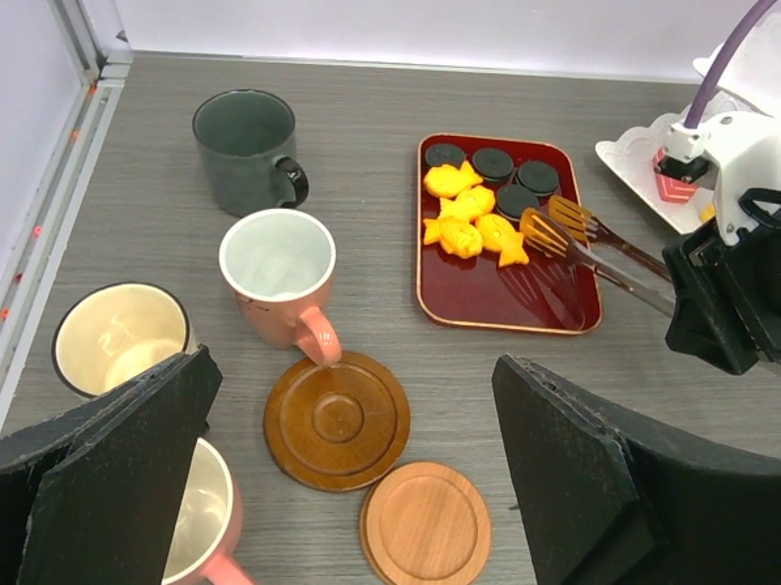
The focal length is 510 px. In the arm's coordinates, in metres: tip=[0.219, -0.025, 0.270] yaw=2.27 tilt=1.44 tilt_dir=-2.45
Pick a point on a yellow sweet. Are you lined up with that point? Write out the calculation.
Yellow sweet: pixel (446, 179)
Spot straight below the gripper: (336, 523)
Gap right in the image ≈ 0.104 m
Gap up in the image ≈ 0.321 m
Image right, in the arm's axes = (cos(yaw), sin(yaw)) = (cos(2.27), sin(2.27)) = (-0.644, 0.765)
Image up, in the arm's axes = (-sin(yaw), cos(yaw)) = (-0.765, -0.644)
Move = gap right × image right + gap up × image up = 0.104 × (-0.644, 0.765) + 0.321 × (-0.765, -0.644) = (-0.313, -0.127) m
Goal = tip + move = (0.219, -0.025) + (-0.313, -0.127) = (-0.094, -0.152) m
Length of the move = √((-0.313)² + (-0.127)²) = 0.338 m
Lined up (within 0.02 m)? 0.338 ≥ 0.02, so no
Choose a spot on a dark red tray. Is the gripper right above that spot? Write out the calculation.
Dark red tray: pixel (547, 295)
Spot straight below the gripper: (336, 523)
Gap right in the image ≈ 0.194 m
Gap up in the image ≈ 0.198 m
Image right, in the arm's axes = (cos(yaw), sin(yaw)) = (cos(2.27), sin(2.27)) = (-0.644, 0.765)
Image up, in the arm's axes = (-sin(yaw), cos(yaw)) = (-0.765, -0.644)
Move = gap right × image right + gap up × image up = 0.194 × (-0.644, 0.765) + 0.198 × (-0.765, -0.644) = (-0.276, 0.021) m
Goal = tip + move = (0.219, -0.025) + (-0.276, 0.021) = (-0.057, -0.004) m
Length of the move = √((-0.276)² + 0.021²) = 0.277 m
Lined up (within 0.02 m)? 0.277 ≥ 0.02, so no
